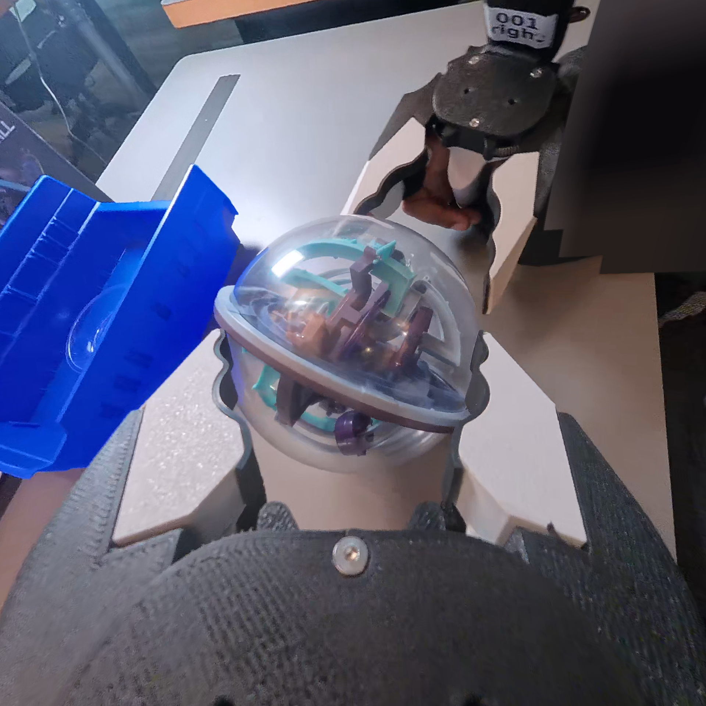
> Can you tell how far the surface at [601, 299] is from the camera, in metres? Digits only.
0.249
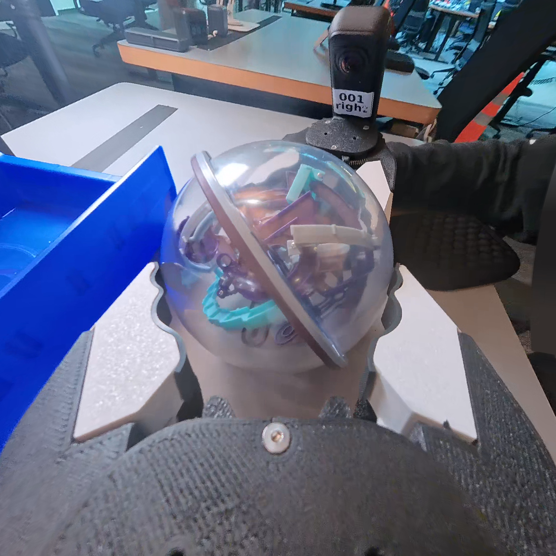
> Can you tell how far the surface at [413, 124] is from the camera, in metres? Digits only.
0.598
